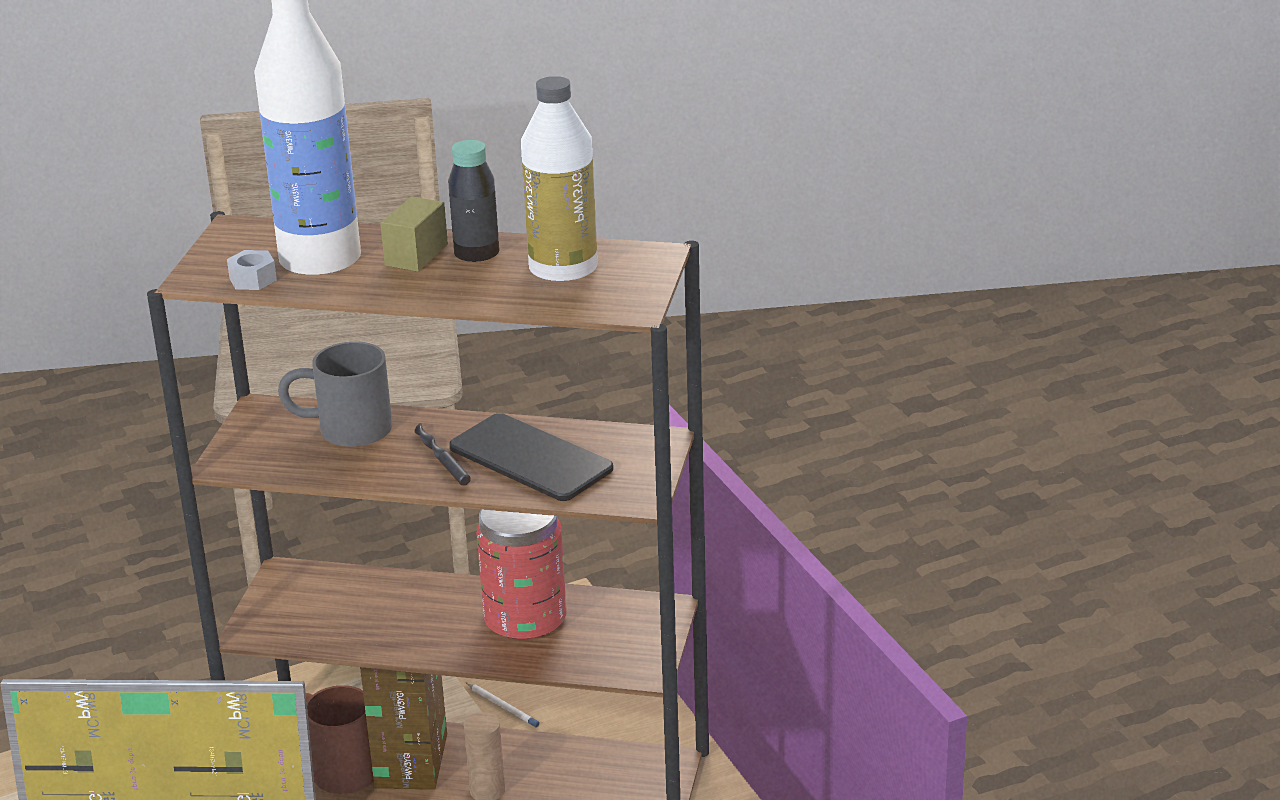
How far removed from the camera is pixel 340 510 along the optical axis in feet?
14.642

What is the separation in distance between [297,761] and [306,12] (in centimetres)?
75.4

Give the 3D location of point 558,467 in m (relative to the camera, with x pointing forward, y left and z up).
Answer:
(2.098, 0.077, -0.064)

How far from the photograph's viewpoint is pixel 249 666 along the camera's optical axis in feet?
13.241

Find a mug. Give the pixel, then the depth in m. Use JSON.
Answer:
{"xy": [339, 739], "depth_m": 2.291}

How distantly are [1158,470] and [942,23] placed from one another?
3.552ft

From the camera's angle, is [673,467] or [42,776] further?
[42,776]

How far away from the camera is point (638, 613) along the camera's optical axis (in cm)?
224.6

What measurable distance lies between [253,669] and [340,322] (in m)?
0.664

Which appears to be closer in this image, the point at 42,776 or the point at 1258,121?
the point at 42,776

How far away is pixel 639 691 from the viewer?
2.141 m

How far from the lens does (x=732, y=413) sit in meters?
4.733

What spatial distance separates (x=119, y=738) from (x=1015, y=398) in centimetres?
287.3

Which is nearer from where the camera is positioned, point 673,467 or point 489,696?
point 673,467

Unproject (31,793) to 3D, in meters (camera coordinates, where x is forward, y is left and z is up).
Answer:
(2.251, 0.615, -0.398)

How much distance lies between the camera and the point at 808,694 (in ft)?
7.840

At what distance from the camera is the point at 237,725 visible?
7.239ft

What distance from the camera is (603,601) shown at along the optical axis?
2266 mm
